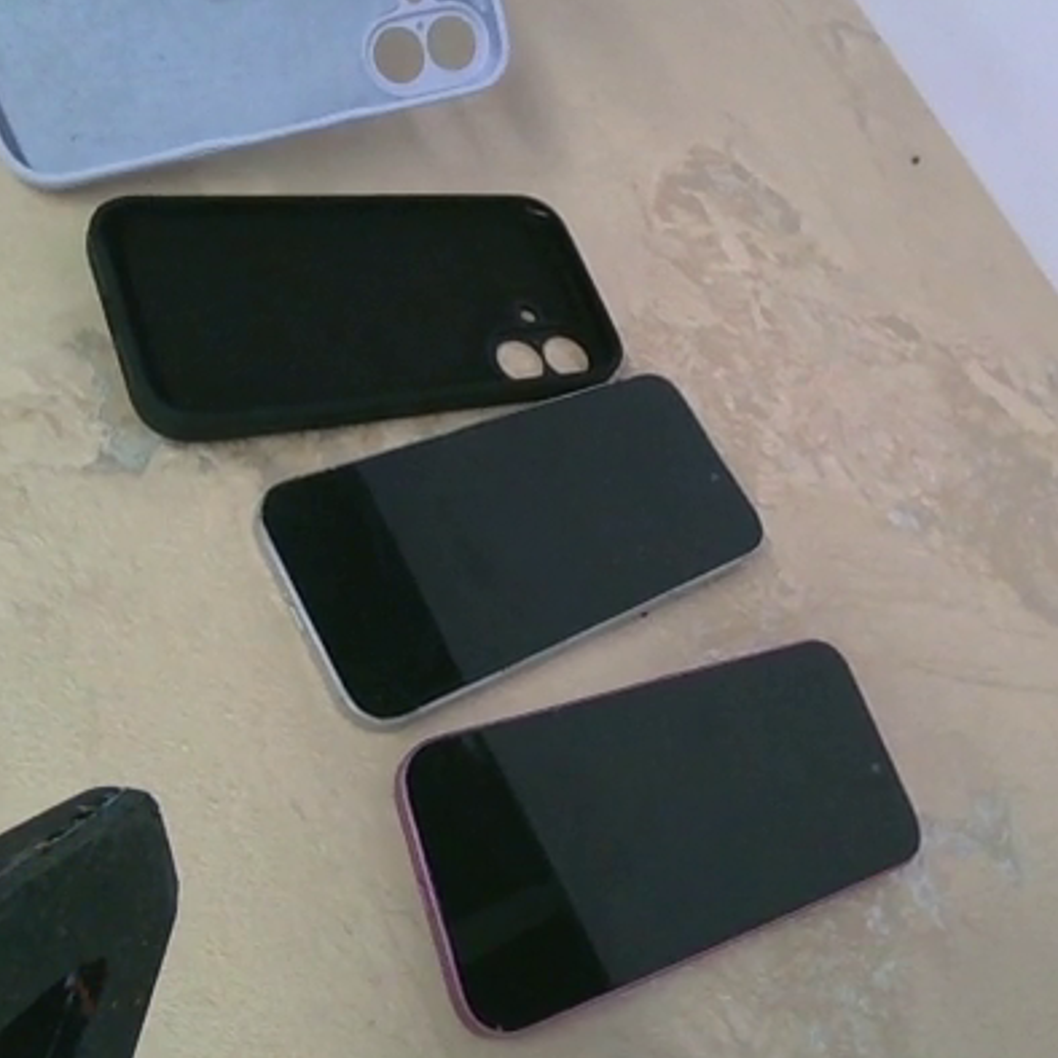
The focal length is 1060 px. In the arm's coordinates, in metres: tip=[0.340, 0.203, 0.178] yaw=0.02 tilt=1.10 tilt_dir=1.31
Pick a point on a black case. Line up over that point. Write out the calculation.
Black case: pixel (369, 307)
Spot straight below the gripper: (271, 1024)
Error right in the picture ≈ -0.009 m, ignoring height (the point only appears right of the landing spot because of the viewpoint)
Error up in the picture ≈ 0.193 m
Picture right, in the arm's axes = (cos(yaw), sin(yaw)) = (cos(0.02), sin(0.02)) = (1.000, 0.020)
Picture up, in the arm's axes = (-sin(yaw), cos(yaw)) = (-0.020, 1.000)
Move = error right × picture right + error up × picture up = -0.009 × (1.000, 0.020) + 0.193 × (-0.020, 1.000) = (-0.013, 0.193) m
Goal = tip + move = (0.340, 0.203) + (-0.013, 0.193) = (0.327, 0.396) m
Distance to move = √((-0.013)² + 0.193²) = 0.193 m
Lined up before the move (within 0.02 m)? 0.193 ≥ 0.02, so no
